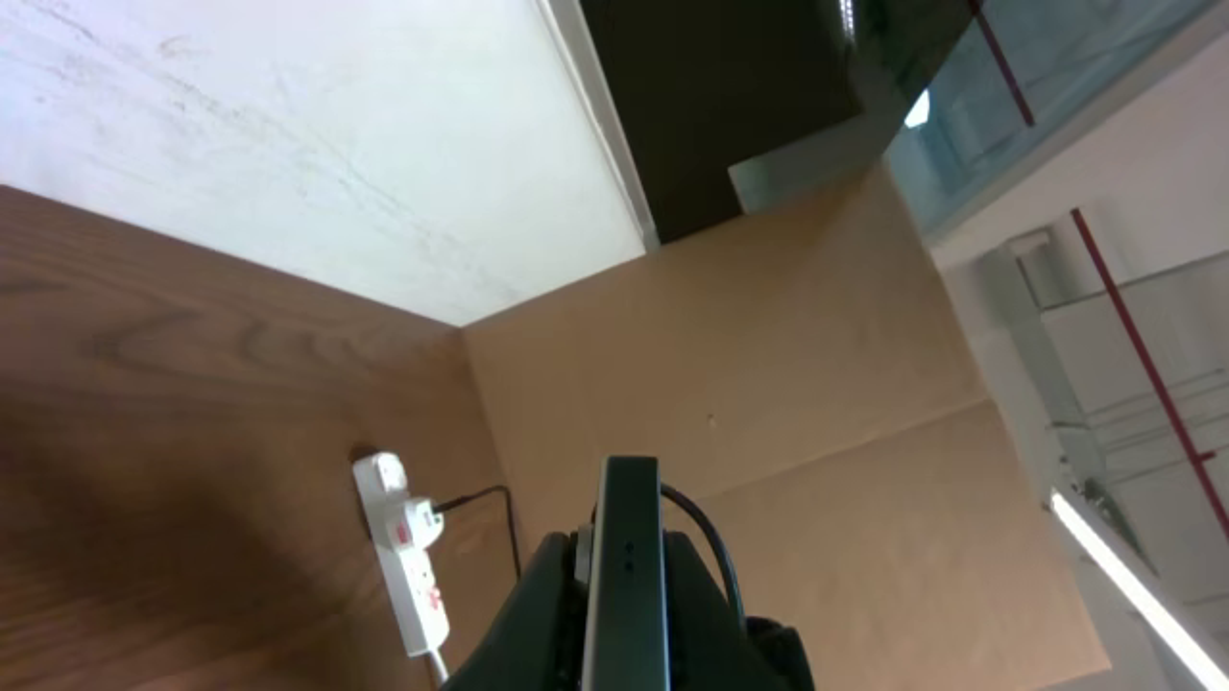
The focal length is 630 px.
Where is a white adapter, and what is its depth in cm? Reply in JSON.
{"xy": [404, 521], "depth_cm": 61.8}
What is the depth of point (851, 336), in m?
0.970
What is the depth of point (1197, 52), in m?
1.263
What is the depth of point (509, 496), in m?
1.041
